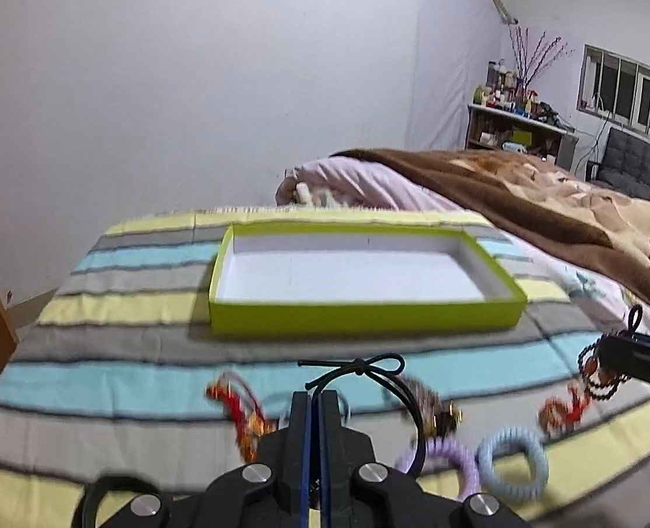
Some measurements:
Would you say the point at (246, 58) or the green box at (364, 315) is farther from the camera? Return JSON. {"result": "point at (246, 58)"}
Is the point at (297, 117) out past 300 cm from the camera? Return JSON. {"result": false}
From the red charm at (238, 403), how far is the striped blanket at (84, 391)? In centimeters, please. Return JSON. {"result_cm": 11.9}
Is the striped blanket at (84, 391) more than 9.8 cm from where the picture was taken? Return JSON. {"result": true}
